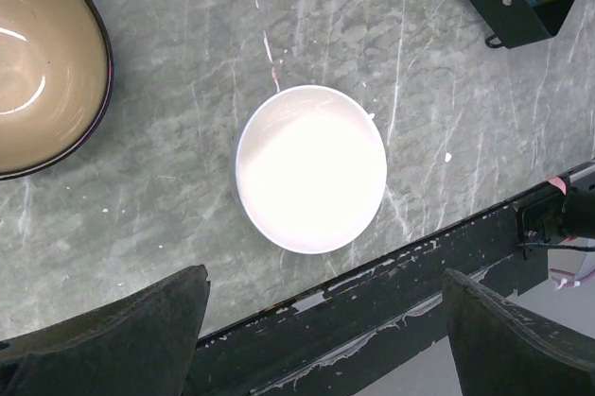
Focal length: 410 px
In the left-right direction, the brown bowl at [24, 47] is displaced from the claw by 18.1 centimeters to the left.
Ignoring sideways offset, the brown bowl is ahead of the fingertips along the gripper's pointing direction by 15.0 centimeters.
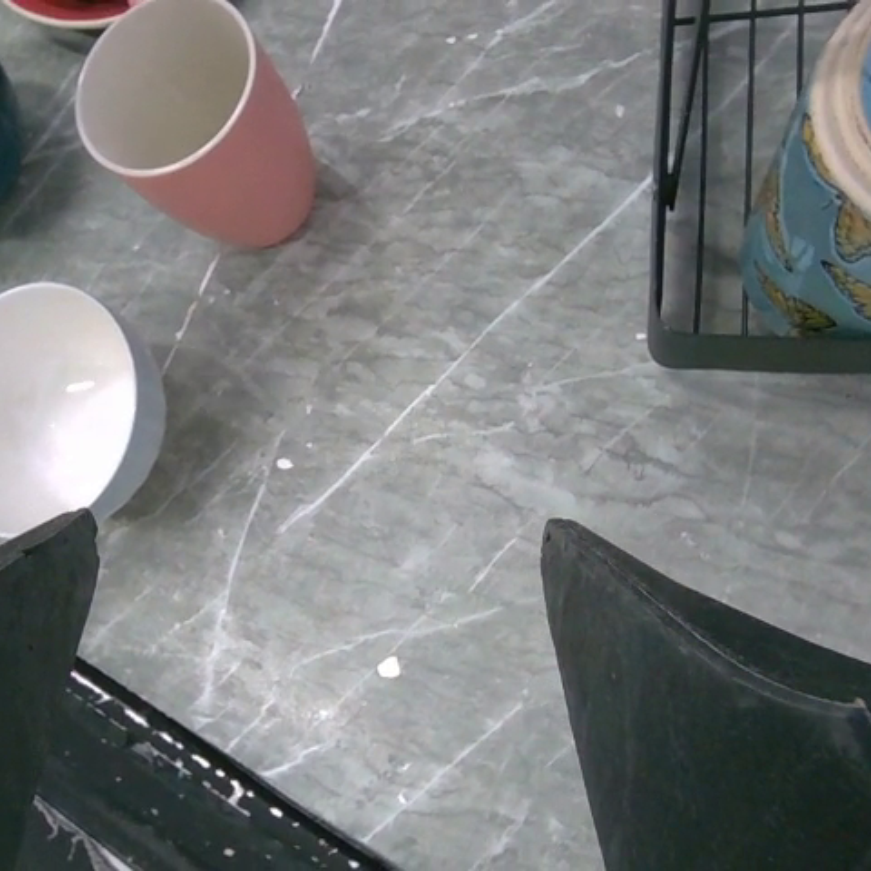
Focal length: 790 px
In the left-right direction, the rack at [739, 44] is displaced from the claw by 18.0 centimeters to the right.
Ignoring sideways offset, the pink mug is ahead of the fingertips along the gripper's pointing direction by 26.8 centimeters.
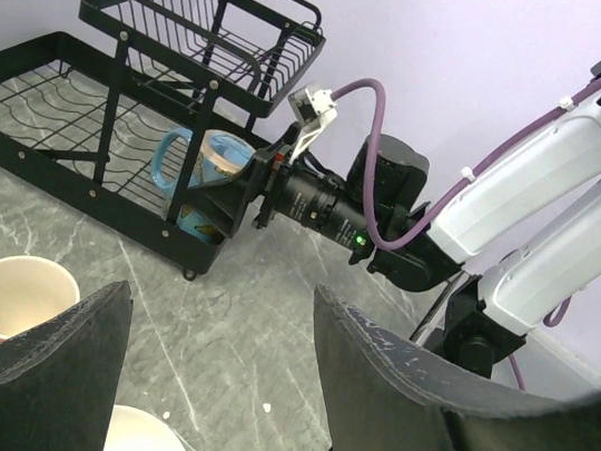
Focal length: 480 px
Ignoring sideways offset, the blue mug is ahead of the fingertips along the gripper's pointing direction by 32.9 centimeters.
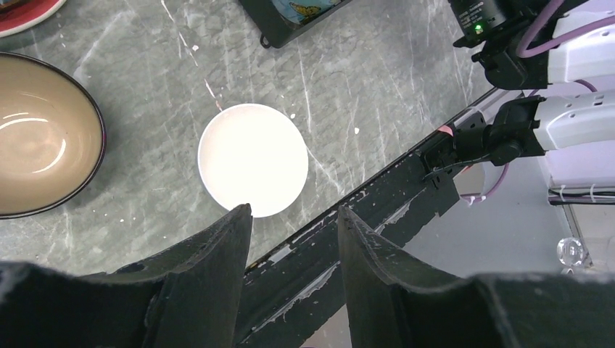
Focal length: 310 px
Ignoring sideways offset, the brown bowl at [52, 125] is ahead of the fingertips along the gripper's pointing direction by 13.2 centimeters.
